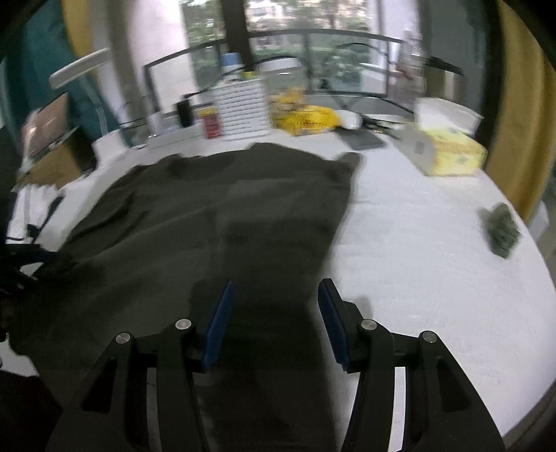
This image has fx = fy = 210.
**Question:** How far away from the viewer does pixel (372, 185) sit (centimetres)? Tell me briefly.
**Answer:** From where the picture was taken, pixel (372, 185) is about 22.8 centimetres away.

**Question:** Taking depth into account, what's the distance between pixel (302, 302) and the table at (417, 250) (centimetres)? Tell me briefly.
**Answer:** The 3D distance between pixel (302, 302) and the table at (417, 250) comes to 11.3 centimetres.

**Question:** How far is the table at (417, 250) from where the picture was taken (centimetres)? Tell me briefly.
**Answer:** Relative to the camera, the table at (417, 250) sits at a depth of 15.7 centimetres.

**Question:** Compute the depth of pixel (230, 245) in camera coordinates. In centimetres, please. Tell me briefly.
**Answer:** Along the camera's viewing axis, pixel (230, 245) is 18.0 centimetres out.

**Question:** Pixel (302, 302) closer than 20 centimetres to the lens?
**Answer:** yes

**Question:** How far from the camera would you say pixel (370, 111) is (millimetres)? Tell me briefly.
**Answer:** Relative to the camera, pixel (370, 111) sits at a depth of 400 millimetres.

